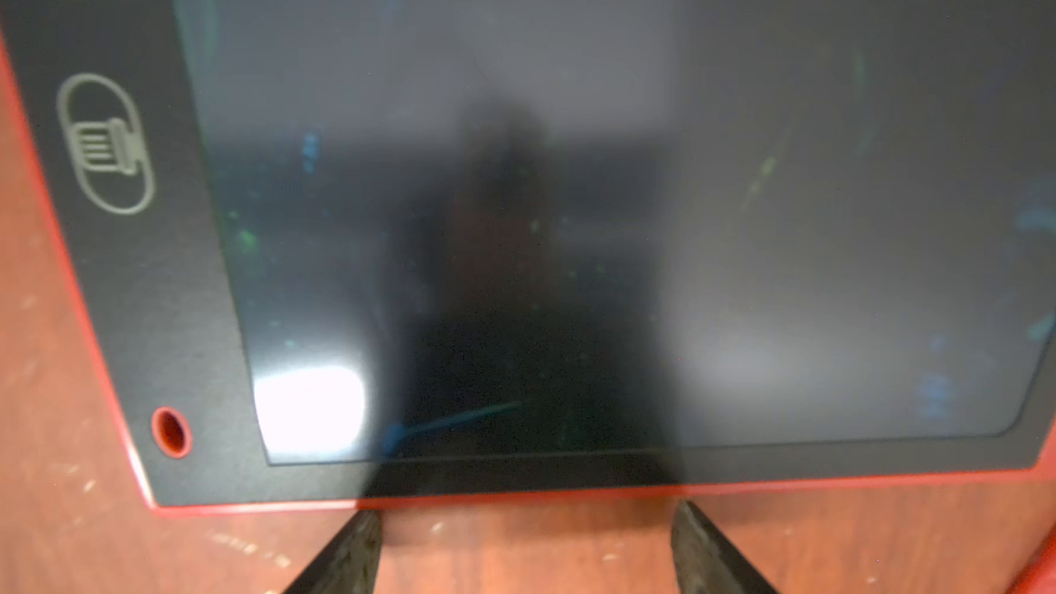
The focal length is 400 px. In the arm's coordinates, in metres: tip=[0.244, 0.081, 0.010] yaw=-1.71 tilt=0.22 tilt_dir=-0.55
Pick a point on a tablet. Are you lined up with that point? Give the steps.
Tablet: at (594, 197)
Where the gripper would land: (536, 520)
Error right in the image ≈ 0.010 m
Error up in the image ≈ 0.072 m
Image right, in the arm's axes = (cos(yaw), sin(yaw)) = (cos(-1.71), sin(-1.71)) = (-0.139, -0.990)
Image up, in the arm's axes = (-sin(yaw), cos(yaw)) = (0.990, -0.139)
Move = error right × image right + error up × image up = 0.010 × (-0.139, -0.990) + 0.072 × (0.990, -0.139) = (0.070, -0.020) m
Goal = tip + move = (0.244, 0.081) + (0.070, -0.020) = (0.314, 0.061) m
Distance to move = √(0.070² + (-0.020)²) = 0.073 m
Lined up (within 0.02 m)? 0.073 ≥ 0.02, so no
